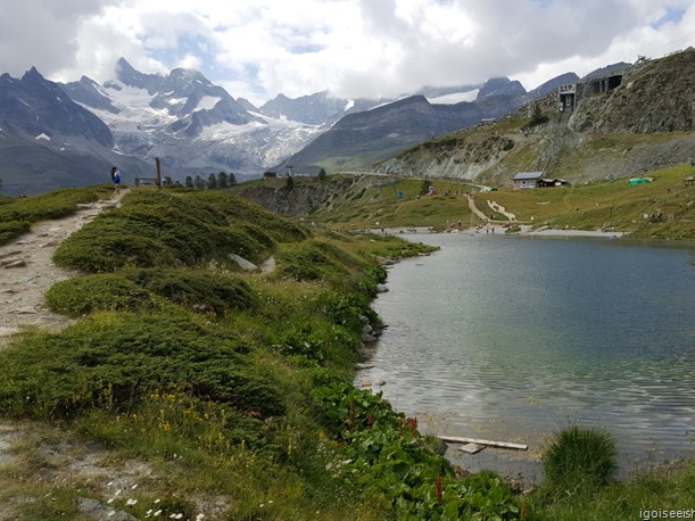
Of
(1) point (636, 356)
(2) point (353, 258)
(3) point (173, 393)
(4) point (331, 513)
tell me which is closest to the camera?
(4) point (331, 513)

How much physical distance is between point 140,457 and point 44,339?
666 cm

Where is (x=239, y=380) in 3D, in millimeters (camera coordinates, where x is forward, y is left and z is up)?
(14045, 2952, -3280)

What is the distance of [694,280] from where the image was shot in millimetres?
44910

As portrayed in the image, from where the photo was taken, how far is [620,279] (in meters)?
48.1

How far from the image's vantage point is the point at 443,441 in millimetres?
15941

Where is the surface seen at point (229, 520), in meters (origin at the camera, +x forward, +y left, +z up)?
(8.56, 1.97, -4.33)

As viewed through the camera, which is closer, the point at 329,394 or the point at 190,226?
the point at 329,394

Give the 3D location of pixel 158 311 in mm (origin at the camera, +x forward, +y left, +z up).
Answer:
(19416, 7117, -1910)

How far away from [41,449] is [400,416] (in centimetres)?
995

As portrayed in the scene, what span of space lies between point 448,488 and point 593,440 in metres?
5.44

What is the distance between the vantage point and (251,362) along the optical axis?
16.4 meters

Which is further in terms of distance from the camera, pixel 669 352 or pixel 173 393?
pixel 669 352

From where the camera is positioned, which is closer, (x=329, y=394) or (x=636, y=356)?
(x=329, y=394)

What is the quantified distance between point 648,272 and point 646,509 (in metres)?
46.4

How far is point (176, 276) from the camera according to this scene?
24193 millimetres

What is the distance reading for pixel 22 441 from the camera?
32.6 ft

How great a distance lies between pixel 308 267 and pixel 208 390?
2846 centimetres

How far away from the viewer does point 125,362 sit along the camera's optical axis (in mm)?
13564

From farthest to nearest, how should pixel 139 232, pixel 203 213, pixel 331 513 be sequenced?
pixel 203 213
pixel 139 232
pixel 331 513

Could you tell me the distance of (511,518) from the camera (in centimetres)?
1028

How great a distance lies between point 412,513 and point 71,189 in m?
50.2

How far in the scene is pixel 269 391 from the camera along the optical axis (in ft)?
46.0
